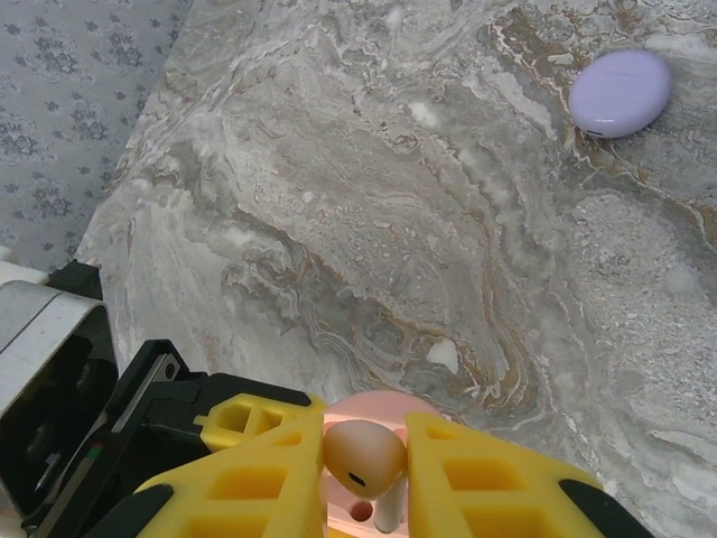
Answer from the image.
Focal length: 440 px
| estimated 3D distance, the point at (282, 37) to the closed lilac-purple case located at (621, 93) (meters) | 0.35 |
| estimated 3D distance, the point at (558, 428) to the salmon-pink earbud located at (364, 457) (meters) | 0.18 |
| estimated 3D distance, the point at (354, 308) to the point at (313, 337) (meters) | 0.04 |
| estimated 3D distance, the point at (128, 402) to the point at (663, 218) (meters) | 0.26 |
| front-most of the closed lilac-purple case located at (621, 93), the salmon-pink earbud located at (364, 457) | salmon-pink earbud |
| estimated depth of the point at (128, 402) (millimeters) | 161 |
